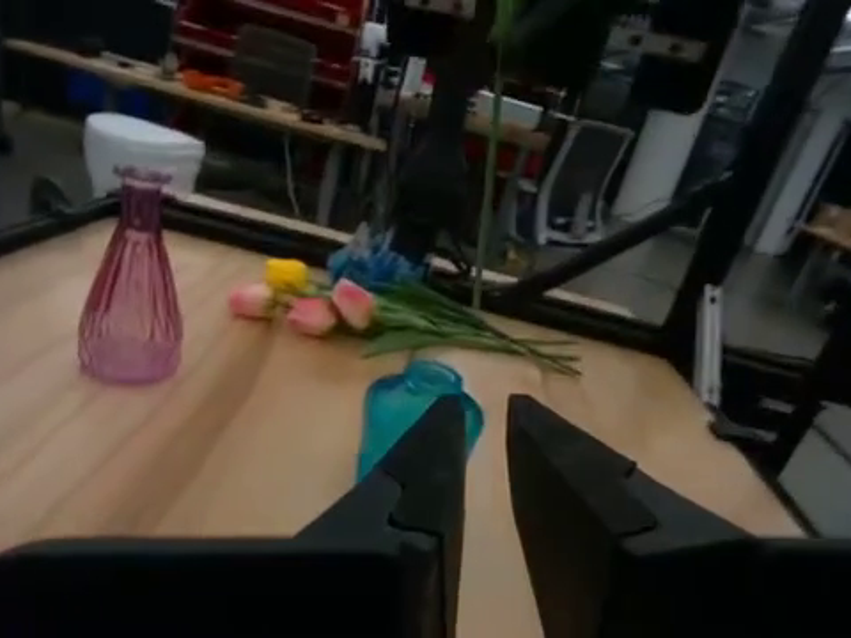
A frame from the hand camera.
1. Would pushing the pink vase at (132, 330) to the left, as seen from the camera, move it toward the teal vase at (403, 392)?
no
2. Which side of the pink vase at (132, 330), left or right in the camera view, faces away from the teal vase at (403, 392)?
left
